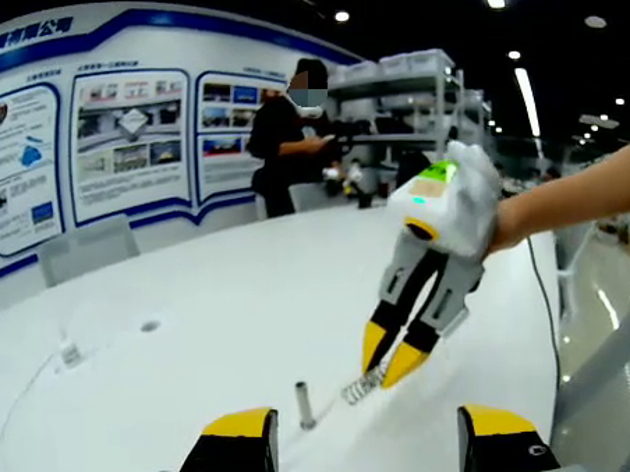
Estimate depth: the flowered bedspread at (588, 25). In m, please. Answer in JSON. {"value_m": null}
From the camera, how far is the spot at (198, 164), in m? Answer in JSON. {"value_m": 2.19}
